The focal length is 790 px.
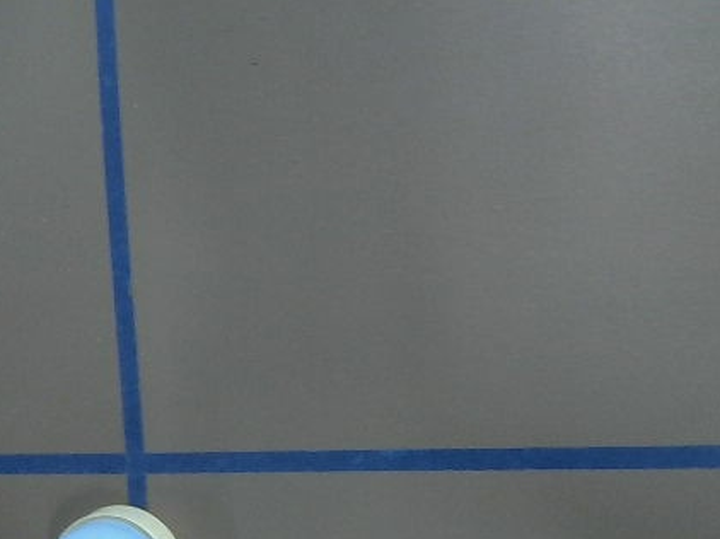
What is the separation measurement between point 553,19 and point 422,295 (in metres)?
0.14

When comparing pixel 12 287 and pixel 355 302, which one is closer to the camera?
pixel 355 302

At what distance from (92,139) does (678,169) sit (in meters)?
0.28

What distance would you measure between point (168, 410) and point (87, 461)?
0.165 feet

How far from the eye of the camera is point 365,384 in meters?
0.37

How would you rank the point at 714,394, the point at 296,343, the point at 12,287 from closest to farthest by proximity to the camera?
the point at 714,394
the point at 296,343
the point at 12,287

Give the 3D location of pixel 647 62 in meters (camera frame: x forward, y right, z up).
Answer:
(0.349, 0.127, 0.091)

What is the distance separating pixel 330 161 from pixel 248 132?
4.3cm

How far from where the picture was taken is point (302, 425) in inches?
14.71

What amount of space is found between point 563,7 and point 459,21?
4.7 cm

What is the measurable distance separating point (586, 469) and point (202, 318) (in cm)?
19.4

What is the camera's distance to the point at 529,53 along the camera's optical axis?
0.36m

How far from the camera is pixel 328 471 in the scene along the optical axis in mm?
370

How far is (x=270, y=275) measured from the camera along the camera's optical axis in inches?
14.94

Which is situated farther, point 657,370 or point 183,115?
point 183,115

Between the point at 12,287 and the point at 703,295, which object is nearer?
the point at 703,295

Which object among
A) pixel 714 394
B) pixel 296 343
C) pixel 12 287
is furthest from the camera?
pixel 12 287

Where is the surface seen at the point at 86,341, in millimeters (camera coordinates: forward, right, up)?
(397, -138, -37)

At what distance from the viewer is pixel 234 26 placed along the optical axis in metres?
0.39

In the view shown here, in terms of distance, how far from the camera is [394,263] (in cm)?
36.8

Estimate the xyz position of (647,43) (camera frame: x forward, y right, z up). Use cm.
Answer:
(34.9, 12.7, 10.0)

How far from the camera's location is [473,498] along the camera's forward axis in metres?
0.36

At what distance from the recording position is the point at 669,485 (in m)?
0.34
